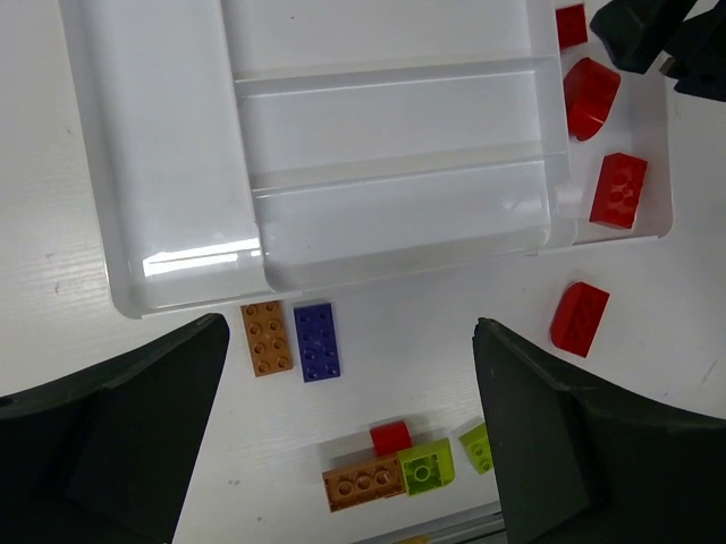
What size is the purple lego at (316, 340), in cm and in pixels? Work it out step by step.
Real size ~ 6.3 cm
Edge pixels: (312, 306), (322, 379)
Size in the image = sqrt((322 - 312)**2 + (379 - 306)**2) = 74 px
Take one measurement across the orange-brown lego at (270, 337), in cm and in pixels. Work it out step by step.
Real size ~ 3.1 cm
Edge pixels: (249, 342), (286, 334)
Size in the image = sqrt((286 - 249)**2 + (342 - 334)**2) = 38 px
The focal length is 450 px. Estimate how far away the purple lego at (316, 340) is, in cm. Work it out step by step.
Depth = focal length * real size / size in the image = 450 * 6.3 / 74 = 38.3 cm
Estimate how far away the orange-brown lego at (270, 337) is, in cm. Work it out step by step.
Depth = focal length * real size / size in the image = 450 * 3.1 / 38 = 36.7 cm
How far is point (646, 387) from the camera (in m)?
0.443
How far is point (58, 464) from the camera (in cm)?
6.9
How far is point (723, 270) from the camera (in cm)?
44.8
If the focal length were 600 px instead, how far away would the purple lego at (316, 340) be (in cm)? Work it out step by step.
Depth = focal length * real size / size in the image = 600 * 6.3 / 74 = 51.1 cm
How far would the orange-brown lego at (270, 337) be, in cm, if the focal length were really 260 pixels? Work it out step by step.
Depth = focal length * real size / size in the image = 260 * 3.1 / 38 = 21.2 cm
